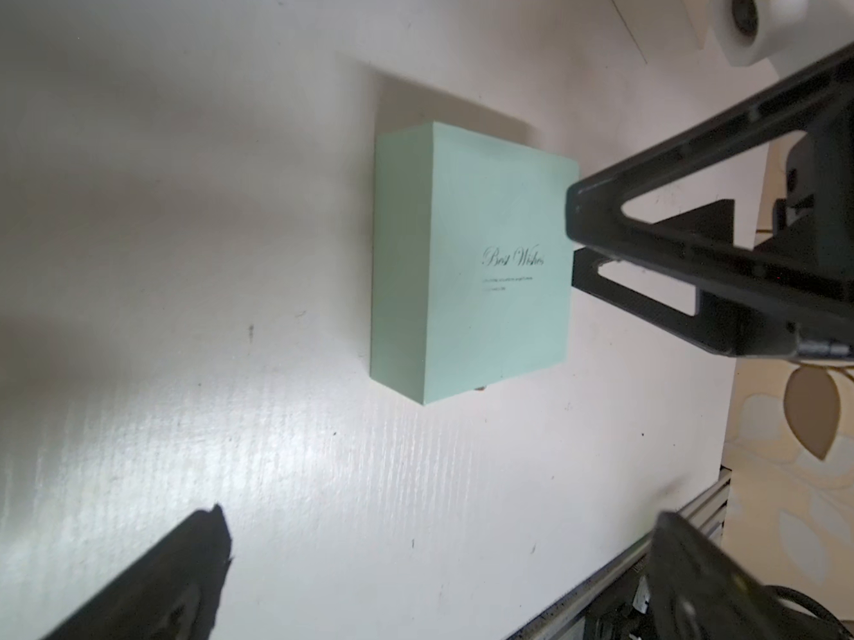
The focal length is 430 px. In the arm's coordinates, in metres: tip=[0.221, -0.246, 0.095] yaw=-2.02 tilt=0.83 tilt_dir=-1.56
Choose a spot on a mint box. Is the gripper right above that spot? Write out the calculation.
Mint box: pixel (470, 311)
Where the gripper would land: (274, 416)
Gap right in the picture ~ 0.064 m
Gap up in the picture ~ 0.032 m
Picture right, in the arm's axes = (cos(yaw), sin(yaw)) = (cos(-2.02), sin(-2.02)) = (-0.434, -0.901)
Picture up, in the arm's axes = (-sin(yaw), cos(yaw)) = (0.901, -0.434)
Move = gap right * picture right + gap up * picture up = 0.064 * (-0.434, -0.901) + 0.032 * (0.901, -0.434) = (0.001, -0.072) m
Goal = tip + move = (0.221, -0.246) + (0.001, -0.072) = (0.222, -0.318) m
Length of the move = sqrt(0.001**2 + (-0.072)**2) = 0.072 m
Lined up (within 0.02 m)? 0.072 >= 0.02, so no
